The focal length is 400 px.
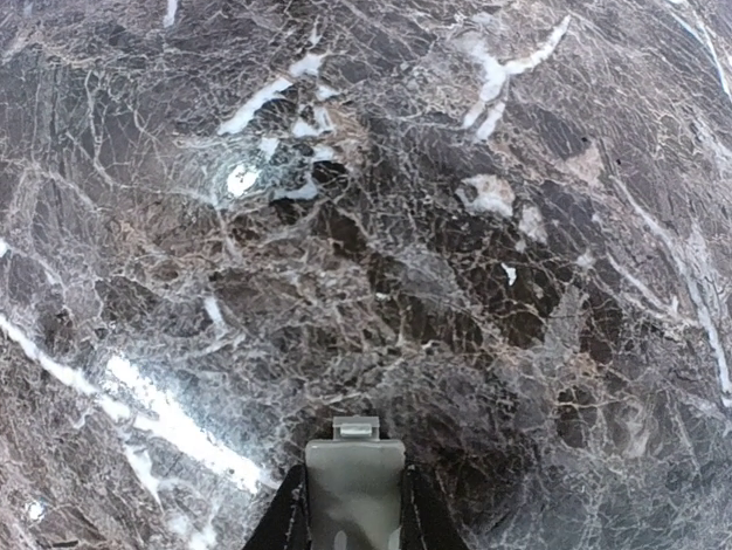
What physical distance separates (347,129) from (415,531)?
0.101 m

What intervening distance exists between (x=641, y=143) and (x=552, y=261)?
58 millimetres

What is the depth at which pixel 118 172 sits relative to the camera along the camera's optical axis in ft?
0.349

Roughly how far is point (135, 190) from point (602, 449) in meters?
0.164

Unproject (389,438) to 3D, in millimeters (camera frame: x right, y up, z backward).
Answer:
(7, -43, -101)

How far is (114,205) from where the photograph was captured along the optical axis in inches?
4.16

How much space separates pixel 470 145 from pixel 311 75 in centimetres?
5.2

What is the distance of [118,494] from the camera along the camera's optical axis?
0.320ft

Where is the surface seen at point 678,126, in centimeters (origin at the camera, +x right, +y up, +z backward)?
(11.7, 5.5, -11.1)

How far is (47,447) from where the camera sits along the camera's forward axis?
0.322ft

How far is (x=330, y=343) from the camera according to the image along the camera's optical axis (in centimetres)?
10.3

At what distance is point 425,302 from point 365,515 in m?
0.058

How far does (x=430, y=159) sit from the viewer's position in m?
0.108

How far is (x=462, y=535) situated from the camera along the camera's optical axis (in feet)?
0.323

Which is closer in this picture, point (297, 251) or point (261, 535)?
point (261, 535)

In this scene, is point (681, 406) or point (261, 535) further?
point (681, 406)

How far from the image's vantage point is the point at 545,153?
108mm

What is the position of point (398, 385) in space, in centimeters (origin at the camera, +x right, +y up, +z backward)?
(0.9, -2.9, -10.2)

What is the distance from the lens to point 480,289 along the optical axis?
105 mm

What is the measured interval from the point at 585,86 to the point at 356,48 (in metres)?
0.077
